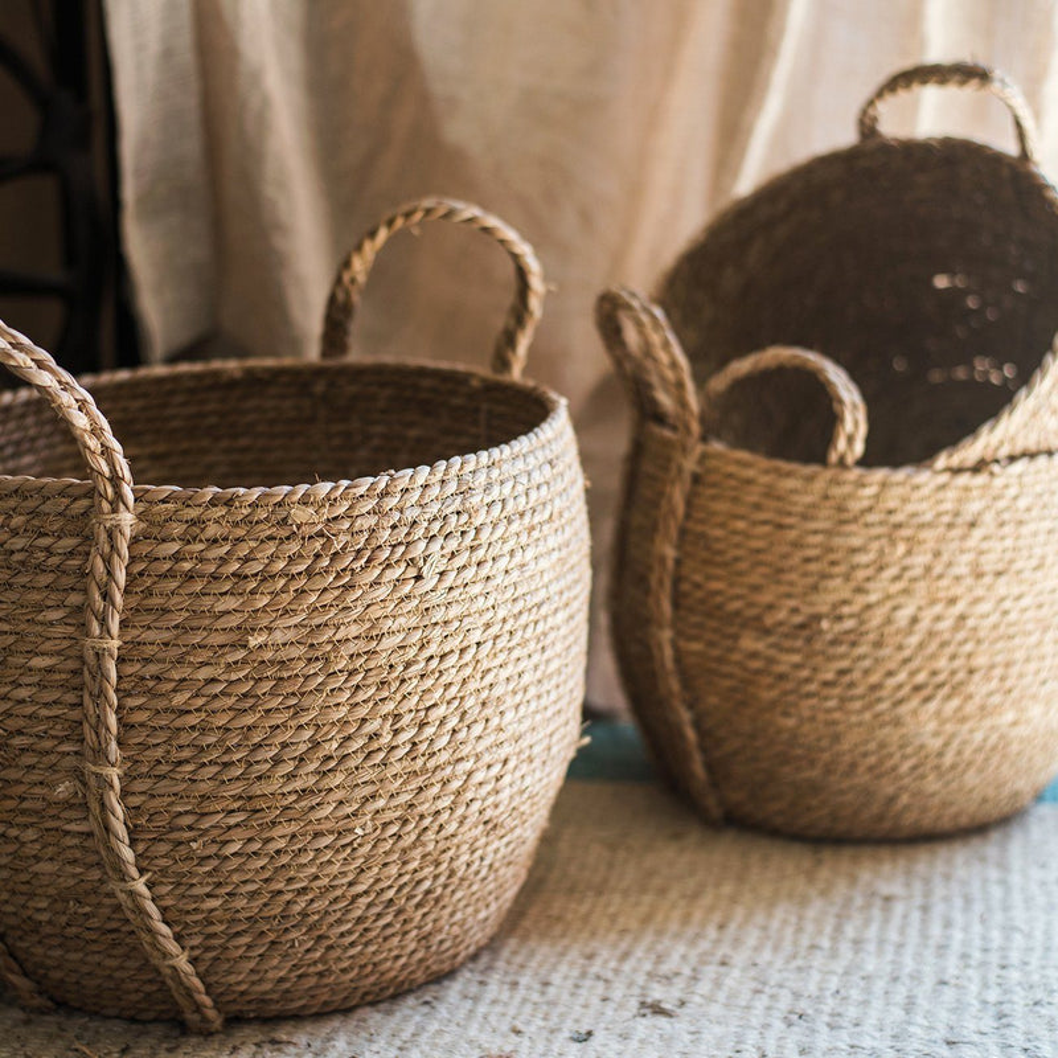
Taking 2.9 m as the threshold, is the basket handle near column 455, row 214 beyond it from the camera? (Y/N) N
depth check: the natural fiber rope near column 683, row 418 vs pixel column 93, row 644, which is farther natural fiber rope near column 683, row 418
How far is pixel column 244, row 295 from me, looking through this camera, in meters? 1.59
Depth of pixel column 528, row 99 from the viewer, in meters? 1.52
